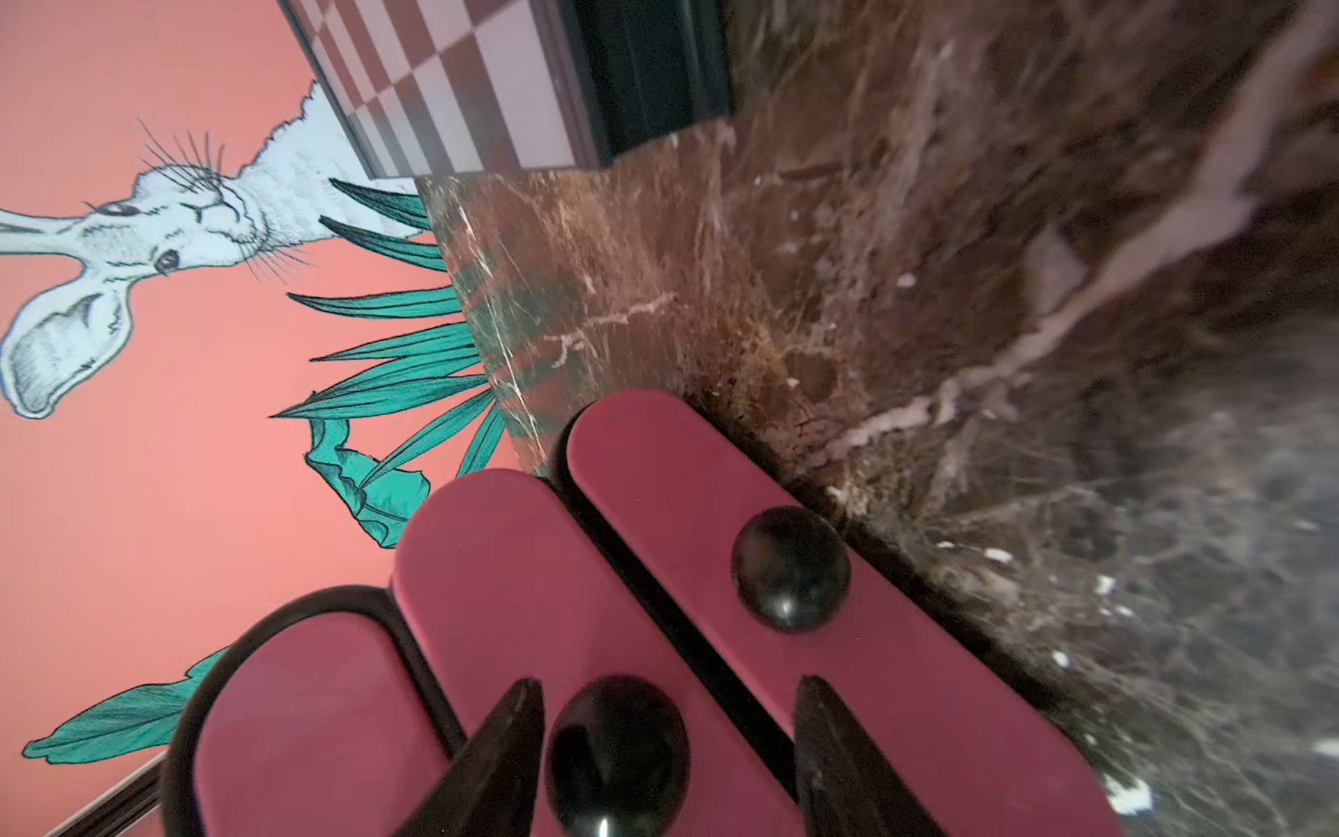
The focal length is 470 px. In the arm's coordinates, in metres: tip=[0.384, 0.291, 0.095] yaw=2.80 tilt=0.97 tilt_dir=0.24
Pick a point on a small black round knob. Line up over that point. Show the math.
Small black round knob: at (788, 562)
Spot straight below the gripper: (666, 698)
Offset right in the picture ≈ -0.004 m
Offset up in the picture ≈ -0.005 m (measured parallel to the ground, though from here the point appears above the landing spot)
Picture right, in the arm's axes = (cos(yaw), sin(yaw)) = (cos(2.80), sin(2.80)) = (-0.942, 0.335)
Picture up, in the arm's axes = (-sin(yaw), cos(yaw)) = (-0.335, -0.942)
Move = offset right · picture right + offset up · picture up = -0.004 · (-0.942, 0.335) + (-0.005) · (-0.335, -0.942) = (0.005, 0.003) m
Goal = tip + move = (0.384, 0.291) + (0.005, 0.003) = (0.389, 0.294) m
Distance to move = √(0.005² + 0.003²) = 0.006 m
Lined up already (within 0.02 m)? 0.006 < 0.02, so yes
